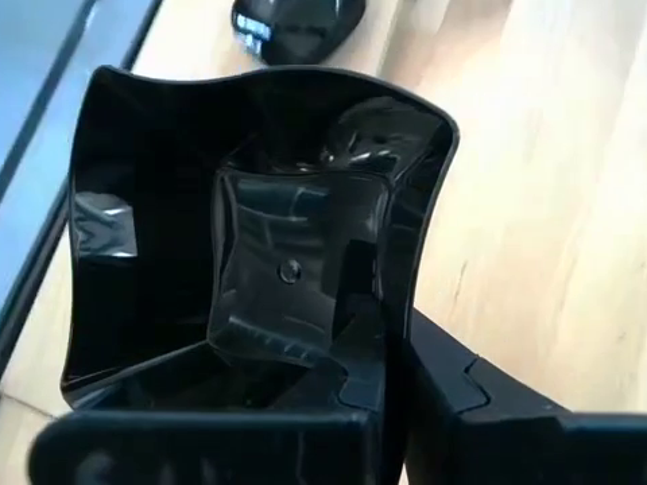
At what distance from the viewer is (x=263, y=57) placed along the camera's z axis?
0.958 ft

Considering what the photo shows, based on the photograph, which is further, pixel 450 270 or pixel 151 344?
pixel 450 270

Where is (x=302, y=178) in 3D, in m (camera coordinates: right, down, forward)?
(-0.006, -0.020, 0.137)

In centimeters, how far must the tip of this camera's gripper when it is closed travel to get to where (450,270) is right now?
19.4

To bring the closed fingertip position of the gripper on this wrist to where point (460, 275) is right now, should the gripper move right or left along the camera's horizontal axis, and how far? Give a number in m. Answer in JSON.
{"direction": "right", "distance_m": 0.078}

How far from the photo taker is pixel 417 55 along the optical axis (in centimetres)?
34.7

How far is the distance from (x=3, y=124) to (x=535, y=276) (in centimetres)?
169.4

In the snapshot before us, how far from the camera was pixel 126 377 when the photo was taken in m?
0.130

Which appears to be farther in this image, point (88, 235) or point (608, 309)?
point (608, 309)

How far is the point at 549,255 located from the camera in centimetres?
27.8

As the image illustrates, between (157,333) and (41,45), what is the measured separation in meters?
1.775

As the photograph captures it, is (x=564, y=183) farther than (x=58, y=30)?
No

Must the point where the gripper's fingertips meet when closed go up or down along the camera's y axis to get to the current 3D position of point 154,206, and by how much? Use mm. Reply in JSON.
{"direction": "up", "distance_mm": 32}

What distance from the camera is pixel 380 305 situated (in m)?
0.101

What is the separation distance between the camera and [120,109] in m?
0.127

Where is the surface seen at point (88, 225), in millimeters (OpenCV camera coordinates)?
(-71, -5, 132)

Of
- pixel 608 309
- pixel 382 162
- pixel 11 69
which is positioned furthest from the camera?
pixel 11 69

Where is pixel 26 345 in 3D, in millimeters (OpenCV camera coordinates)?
(-211, 73, 310)

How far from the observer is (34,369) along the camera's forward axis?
304 mm

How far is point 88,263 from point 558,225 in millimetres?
273

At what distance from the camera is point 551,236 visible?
282 mm

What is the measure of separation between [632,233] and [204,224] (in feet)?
0.877

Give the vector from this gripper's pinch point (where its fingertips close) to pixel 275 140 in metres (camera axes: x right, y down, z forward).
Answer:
(-0.027, -0.051, 0.023)

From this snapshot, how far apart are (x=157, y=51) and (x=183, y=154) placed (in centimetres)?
26.4

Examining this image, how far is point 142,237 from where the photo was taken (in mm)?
140

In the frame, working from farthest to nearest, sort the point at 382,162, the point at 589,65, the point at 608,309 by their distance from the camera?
the point at 589,65 > the point at 608,309 > the point at 382,162
